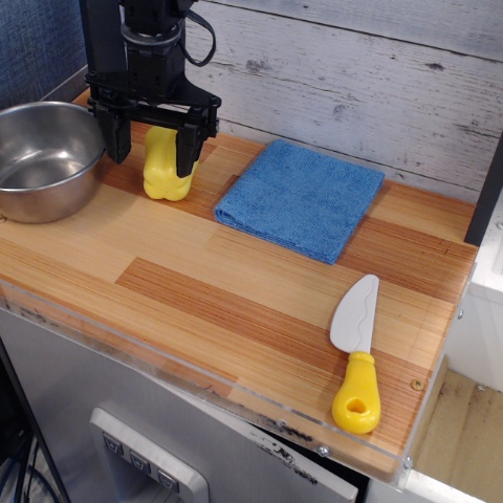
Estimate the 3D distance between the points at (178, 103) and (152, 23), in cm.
5.9
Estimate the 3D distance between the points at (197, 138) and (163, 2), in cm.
10.0
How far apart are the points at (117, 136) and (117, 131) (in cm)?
0.4
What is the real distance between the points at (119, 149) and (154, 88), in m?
0.071
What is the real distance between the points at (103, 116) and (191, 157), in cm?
7.2
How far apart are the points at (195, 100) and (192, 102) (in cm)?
0.4
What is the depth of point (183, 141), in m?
0.467
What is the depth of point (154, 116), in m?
0.471
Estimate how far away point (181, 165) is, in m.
0.484
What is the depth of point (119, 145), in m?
0.497
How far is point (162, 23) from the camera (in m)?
0.411
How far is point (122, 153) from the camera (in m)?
0.507
